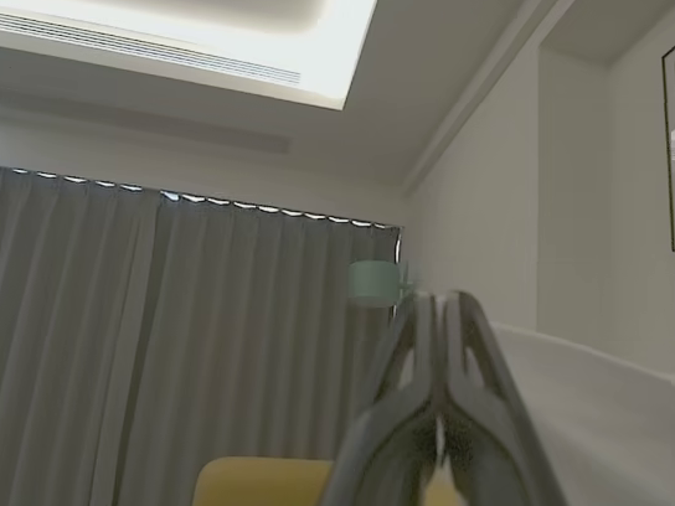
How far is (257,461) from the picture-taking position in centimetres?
265.1

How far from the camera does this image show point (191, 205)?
374.2 cm

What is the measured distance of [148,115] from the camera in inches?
138.82

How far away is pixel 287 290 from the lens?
3.663 meters

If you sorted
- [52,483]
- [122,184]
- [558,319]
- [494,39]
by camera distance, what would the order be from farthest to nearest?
1. [122,184]
2. [52,483]
3. [494,39]
4. [558,319]

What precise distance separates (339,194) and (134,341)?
4.731 ft

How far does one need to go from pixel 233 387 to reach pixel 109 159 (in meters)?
1.499

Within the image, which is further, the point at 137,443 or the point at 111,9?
the point at 137,443

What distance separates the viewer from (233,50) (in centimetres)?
289.9

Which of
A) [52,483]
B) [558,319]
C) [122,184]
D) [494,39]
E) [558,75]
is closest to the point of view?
[558,319]

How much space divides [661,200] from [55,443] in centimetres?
306.1

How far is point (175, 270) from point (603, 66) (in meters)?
2.537

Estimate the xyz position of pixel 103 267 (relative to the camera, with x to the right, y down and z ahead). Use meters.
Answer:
(-1.265, 0.080, 3.551)

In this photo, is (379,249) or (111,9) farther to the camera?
(379,249)

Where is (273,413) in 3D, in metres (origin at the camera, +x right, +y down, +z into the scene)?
(-0.345, 0.897, 3.464)

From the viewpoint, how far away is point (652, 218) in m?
1.690

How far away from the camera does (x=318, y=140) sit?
11.521 ft

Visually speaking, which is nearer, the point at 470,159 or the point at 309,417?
the point at 470,159

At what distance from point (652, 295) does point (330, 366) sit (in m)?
2.217

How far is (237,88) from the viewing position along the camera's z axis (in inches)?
116.73

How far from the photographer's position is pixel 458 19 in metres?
2.345

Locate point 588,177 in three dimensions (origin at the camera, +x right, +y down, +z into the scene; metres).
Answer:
(0.831, -0.251, 1.916)

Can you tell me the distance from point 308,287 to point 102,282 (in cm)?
111.2
